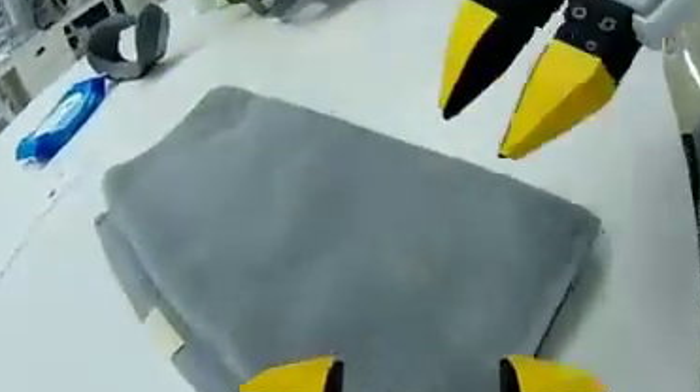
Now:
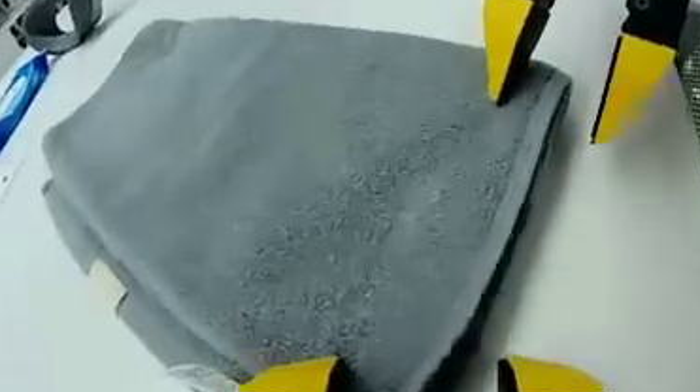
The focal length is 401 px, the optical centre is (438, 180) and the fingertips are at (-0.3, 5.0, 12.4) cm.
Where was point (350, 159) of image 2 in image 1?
[409, 260]
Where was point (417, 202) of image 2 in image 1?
[466, 302]
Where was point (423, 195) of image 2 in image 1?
[472, 296]
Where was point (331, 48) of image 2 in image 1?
[397, 160]
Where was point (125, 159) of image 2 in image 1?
[188, 220]
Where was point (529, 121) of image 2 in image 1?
[567, 249]
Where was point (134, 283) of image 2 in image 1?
[191, 336]
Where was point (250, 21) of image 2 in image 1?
[319, 115]
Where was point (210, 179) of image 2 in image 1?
[274, 258]
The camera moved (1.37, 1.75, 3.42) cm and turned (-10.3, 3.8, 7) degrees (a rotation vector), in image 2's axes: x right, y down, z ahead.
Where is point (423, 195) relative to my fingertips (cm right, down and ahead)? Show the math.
Match in image 1: (472, 296)
Lens distortion: small
With the camera's turn undone = (472, 296) rotated by (10.3, -3.8, -7) degrees = (454, 218)
Shift in x = 454 − 423 = 31 px
Pixels from centre = 454 − 438 = 16 px
Depth = (focal length × move right − pixels from centre × move ahead) ÷ shift = (401 × 1.37 − 16 × 3.42) ÷ 31 = (549.37 − 54.72) ÷ 31 = 494.65 ÷ 31 = 16.0 cm
Right of the camera = (x − centre x) × depth ÷ focal length = (423 − 438) × 16.0 ÷ 401 = -0.6 cm
Down from the camera = (y − centre y) × depth ÷ focal length = (195 − 180) × 16.0 ÷ 401 = 0.6 cm
From the fingertips = (right, down, depth) − fingertips = (-0.6, 0.6, 16.0) − (-0.3, 5.0, 12.4) = (-0.3, -4.4, 3.6) cm
Between the fingers? no
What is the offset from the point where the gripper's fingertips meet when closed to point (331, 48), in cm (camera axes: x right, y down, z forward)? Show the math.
Match in image 1: (397, 160)
Lens distortion: too large to triangulate
Depth ≈ 20.7 cm
Right of the camera ≈ -5.9 cm
Down from the camera ≈ -7.3 cm
From the fingertips = (right, down, depth) − fingertips = (-5.9, -7.3, 20.7) − (-0.3, 5.0, 12.4) = (-5.6, -12.3, 8.3) cm
Between the fingers? no
